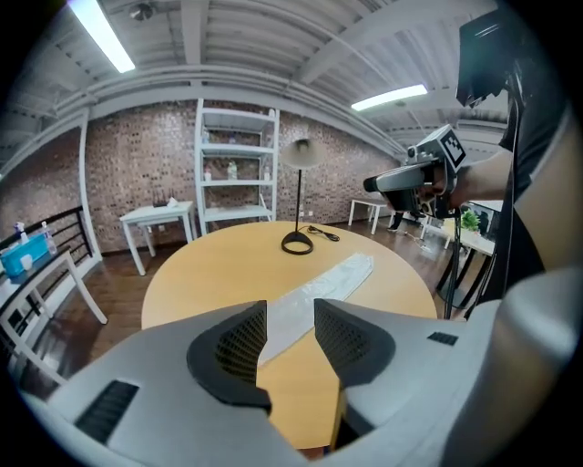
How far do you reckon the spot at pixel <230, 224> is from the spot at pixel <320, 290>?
I get 2.21 m.

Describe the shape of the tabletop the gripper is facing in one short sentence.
The tabletop is round.

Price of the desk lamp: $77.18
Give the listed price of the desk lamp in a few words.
$77.18

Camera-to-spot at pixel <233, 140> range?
I'd say 1.68 m.

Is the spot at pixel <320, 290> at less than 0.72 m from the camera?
yes

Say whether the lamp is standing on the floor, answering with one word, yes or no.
No

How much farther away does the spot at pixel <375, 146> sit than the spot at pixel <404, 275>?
3.06 m behind.

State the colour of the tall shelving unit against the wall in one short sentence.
The tall shelving unit is white.

